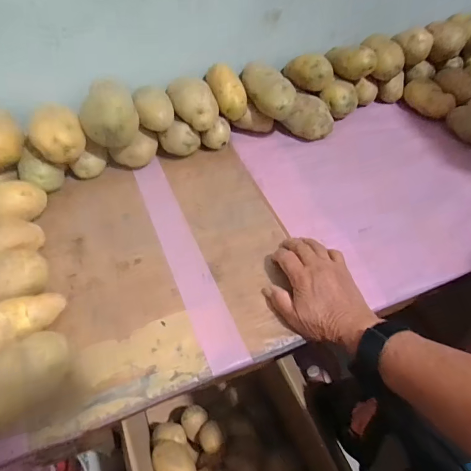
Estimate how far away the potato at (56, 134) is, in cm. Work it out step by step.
Edges: (56, 104), (56, 164)
Real size ≈ 8.3 cm
Apparent size = 164 - 104 = 60 px
Focal length ≈ 360 px
Depth = focal length · real size / apparent size = 360 · 8.3 / 60 = 49.8 cm
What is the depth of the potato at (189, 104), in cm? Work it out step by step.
Edges: (181, 77), (205, 131)
Real size ≈ 9.2 cm
Apparent size = √((205 - 181)² + (131 - 77)²) = 59 px
Depth = focal length · real size / apparent size = 360 · 9.2 / 59 = 56.1 cm
